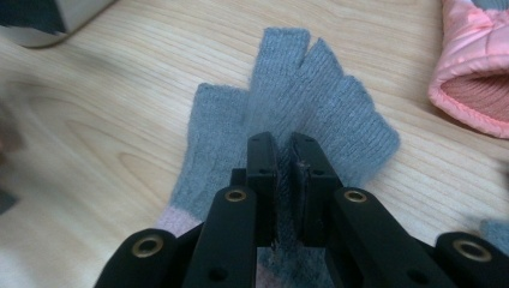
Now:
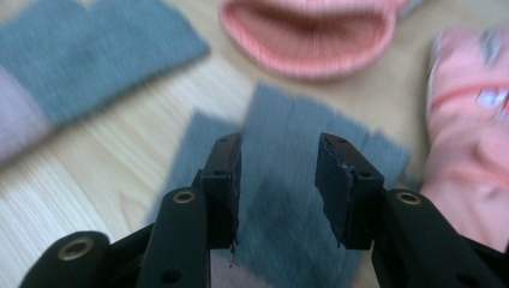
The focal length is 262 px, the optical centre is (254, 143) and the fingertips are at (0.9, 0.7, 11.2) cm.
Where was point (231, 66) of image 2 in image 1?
[445, 139]
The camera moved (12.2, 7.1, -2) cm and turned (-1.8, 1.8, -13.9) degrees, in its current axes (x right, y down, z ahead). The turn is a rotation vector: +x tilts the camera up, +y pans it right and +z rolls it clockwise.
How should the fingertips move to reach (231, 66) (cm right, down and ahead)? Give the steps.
Same point in image 1: (445, 139)
Lens distortion: small
With the camera's turn undone = (445, 139) rotated by (1.8, -1.8, 13.9) degrees = (429, 175)
Shift in x = 429 - 231 = 198 px
Pixels from centre = 429 - 254 = 175 px
Depth = (focal length * move right - pixels from centre * move ahead) / shift = (262 * 12.2 - 175 * (-2)) / 198 = (3196.4 - (-350)) / 198 = 3546.4 / 198 = 17.9 cm
Right of the camera = (x - centre x) * depth / focal length = (231 - 254) * 17.9 / 262 = -1.6 cm
Down from the camera = (y - centre y) * depth / focal length = (66 - 143) * 17.9 / 262 = -5.3 cm
From the fingertips = (right, down, depth) - fingertips = (-1.6, -5.3, 17.9) - (0.9, 0.7, 11.2) = (-2.5, -6.0, 6.7) cm
Is that point where the fingertips would close? no
